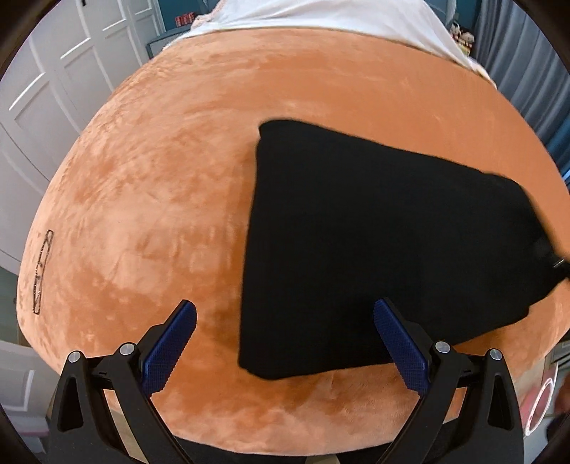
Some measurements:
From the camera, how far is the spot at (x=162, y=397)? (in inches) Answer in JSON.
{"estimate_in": 5.6}
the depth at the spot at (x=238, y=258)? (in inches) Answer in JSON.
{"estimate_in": 7.9}
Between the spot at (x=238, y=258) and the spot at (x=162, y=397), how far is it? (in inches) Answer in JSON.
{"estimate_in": 6.3}
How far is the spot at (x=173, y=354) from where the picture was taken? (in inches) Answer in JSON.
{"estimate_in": 3.2}
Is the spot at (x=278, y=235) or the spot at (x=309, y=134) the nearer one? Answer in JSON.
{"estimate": "spot at (x=278, y=235)"}
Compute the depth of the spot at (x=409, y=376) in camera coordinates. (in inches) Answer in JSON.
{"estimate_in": 2.5}
